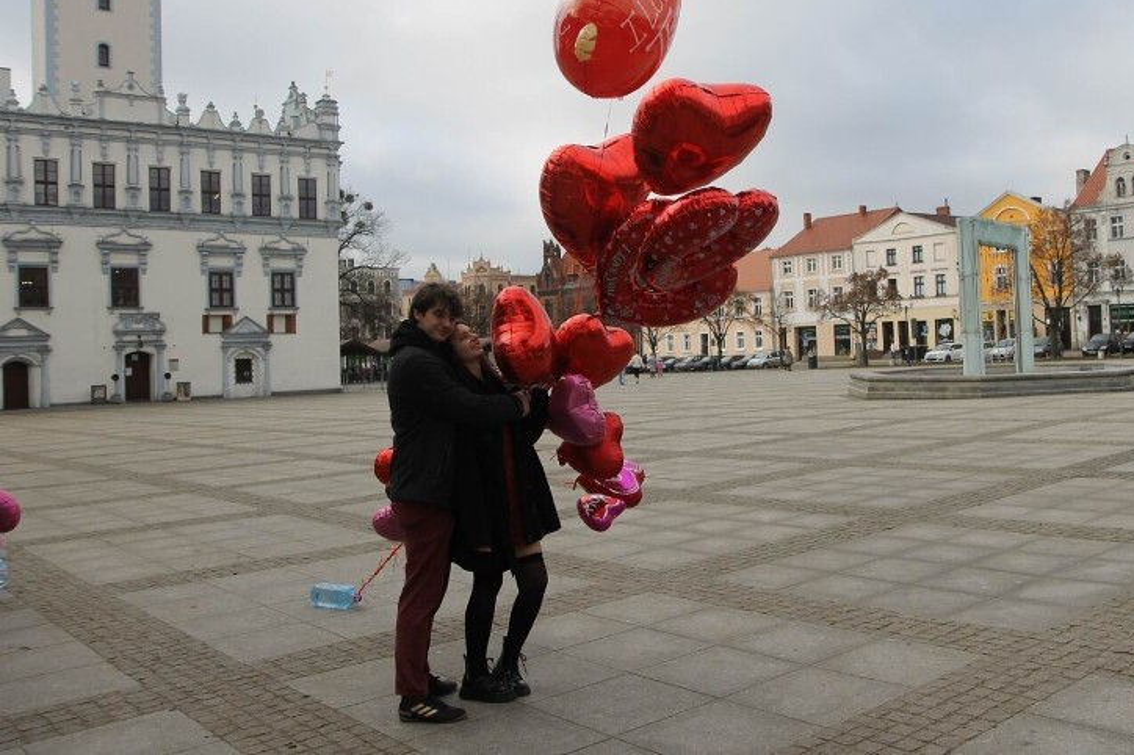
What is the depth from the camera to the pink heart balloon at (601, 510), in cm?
526.2
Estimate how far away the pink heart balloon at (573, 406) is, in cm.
489.8
